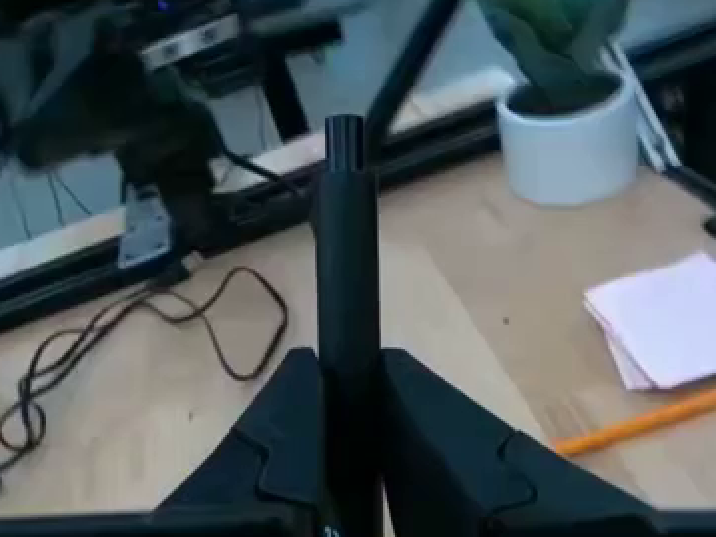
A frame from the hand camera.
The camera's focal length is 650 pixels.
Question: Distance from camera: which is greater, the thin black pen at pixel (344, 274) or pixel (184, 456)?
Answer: Pixel (184, 456) is deeper.

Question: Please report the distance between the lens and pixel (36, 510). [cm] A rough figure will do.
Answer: Depth: 40 centimetres.

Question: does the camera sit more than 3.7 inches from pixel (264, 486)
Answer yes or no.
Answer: No

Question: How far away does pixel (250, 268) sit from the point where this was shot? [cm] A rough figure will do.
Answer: That's 55 centimetres.

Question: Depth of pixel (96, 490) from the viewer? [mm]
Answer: 397 millimetres, roughly.

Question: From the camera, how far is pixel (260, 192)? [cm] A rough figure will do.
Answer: Looks like 60 centimetres.

